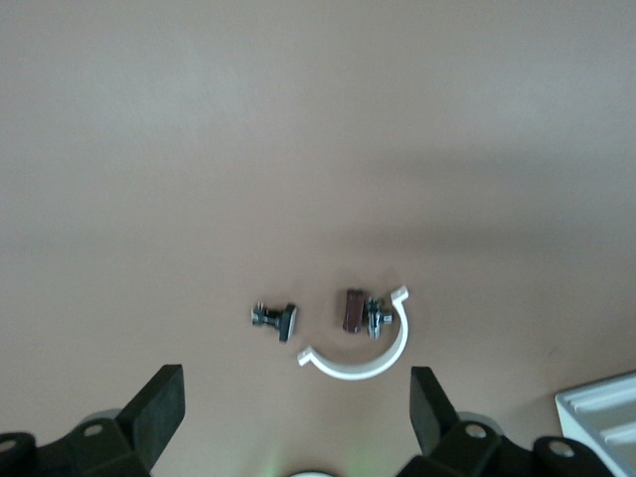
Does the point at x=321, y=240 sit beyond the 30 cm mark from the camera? yes
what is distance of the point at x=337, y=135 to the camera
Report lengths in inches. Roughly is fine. 20 in
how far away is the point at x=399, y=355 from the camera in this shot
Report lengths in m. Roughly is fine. 0.61 m
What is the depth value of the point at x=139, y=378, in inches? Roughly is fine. 24 in
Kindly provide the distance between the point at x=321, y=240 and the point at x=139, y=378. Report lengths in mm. 376 mm
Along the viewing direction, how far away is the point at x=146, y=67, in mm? 487 mm
